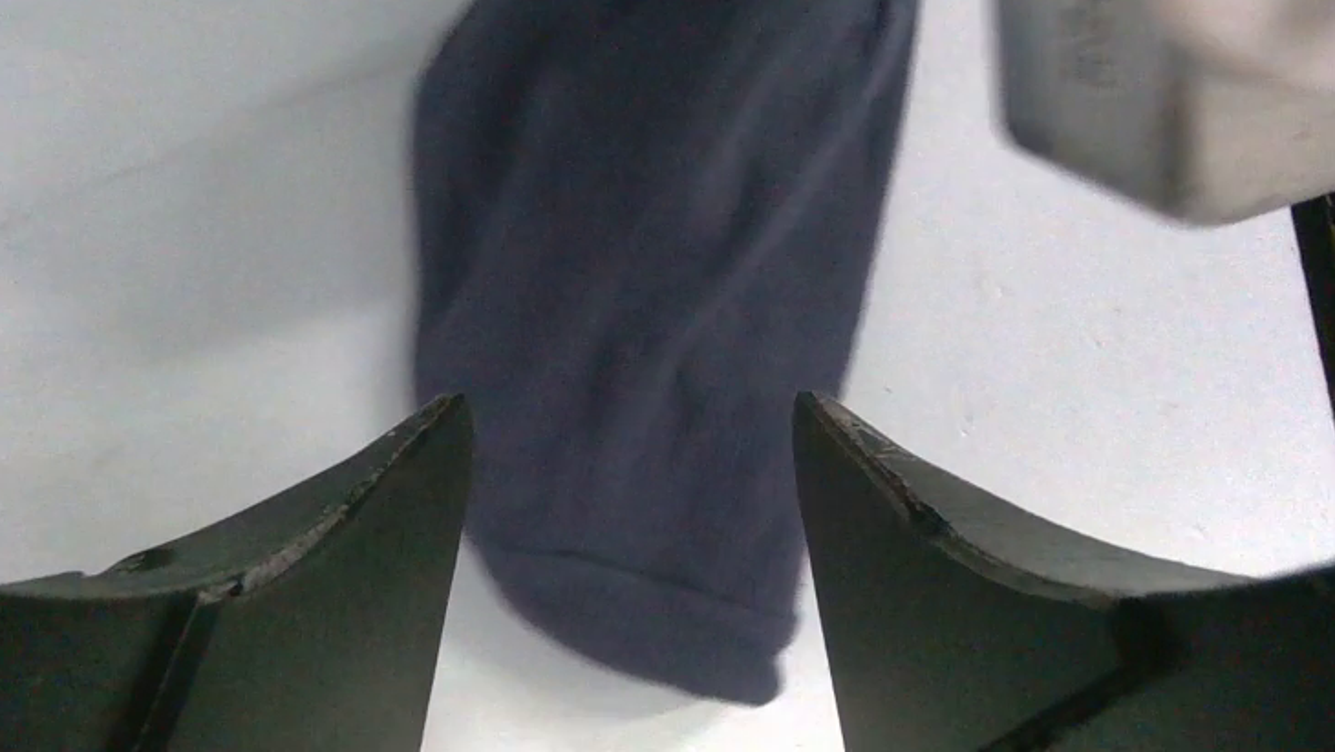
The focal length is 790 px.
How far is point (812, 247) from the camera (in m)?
0.216
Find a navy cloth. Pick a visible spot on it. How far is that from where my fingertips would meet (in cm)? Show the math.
Where the fingertips would meet: at (629, 415), depth ≈ 14.9 cm
Navy cloth: at (662, 88), depth ≈ 19.1 cm
Ahead = object depth − fingertip depth = 19.1 − 14.9 = 4.2 cm
Right of the fingertips ≈ 0.8 cm
Down from the fingertips ≈ -7.4 cm
Distance = √(ahead² + right² + down²) = √(4.2² + 0.8² + (-7.4)²) = 8.5 cm
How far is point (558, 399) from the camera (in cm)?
20.9
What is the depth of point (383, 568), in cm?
9.8
